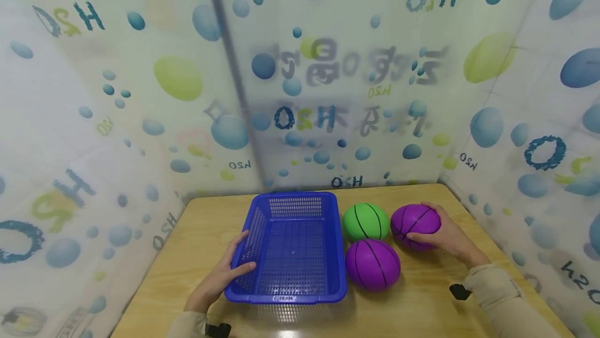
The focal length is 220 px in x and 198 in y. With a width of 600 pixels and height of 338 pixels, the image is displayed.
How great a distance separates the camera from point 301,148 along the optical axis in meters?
0.789

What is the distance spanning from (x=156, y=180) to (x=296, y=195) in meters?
0.450

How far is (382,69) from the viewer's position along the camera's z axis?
24.96 inches

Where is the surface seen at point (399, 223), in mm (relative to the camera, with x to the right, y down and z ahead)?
(252, 163, 592)

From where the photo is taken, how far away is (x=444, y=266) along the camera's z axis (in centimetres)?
59.4

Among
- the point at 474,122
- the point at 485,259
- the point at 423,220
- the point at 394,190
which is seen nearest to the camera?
the point at 485,259

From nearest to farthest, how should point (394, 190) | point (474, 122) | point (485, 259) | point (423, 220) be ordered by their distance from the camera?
point (485, 259) < point (423, 220) < point (474, 122) < point (394, 190)

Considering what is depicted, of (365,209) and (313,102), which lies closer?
(365,209)

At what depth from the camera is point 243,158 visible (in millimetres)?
775

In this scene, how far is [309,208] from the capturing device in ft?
2.393

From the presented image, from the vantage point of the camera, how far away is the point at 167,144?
2.457 ft

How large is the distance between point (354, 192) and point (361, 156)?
0.553ft

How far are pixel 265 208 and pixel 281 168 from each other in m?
0.185

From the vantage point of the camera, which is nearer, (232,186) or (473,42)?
(473,42)

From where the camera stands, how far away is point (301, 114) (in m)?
0.707

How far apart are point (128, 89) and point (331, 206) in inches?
27.03

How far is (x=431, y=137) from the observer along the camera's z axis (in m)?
0.753

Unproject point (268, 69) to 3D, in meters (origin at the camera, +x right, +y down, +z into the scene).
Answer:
(-0.098, -0.295, 0.598)

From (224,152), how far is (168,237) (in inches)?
13.86

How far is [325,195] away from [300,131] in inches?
9.82

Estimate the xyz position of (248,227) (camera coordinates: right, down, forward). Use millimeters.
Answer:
(-159, 185, 632)

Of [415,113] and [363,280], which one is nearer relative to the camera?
[363,280]

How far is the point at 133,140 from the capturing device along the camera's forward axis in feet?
2.139
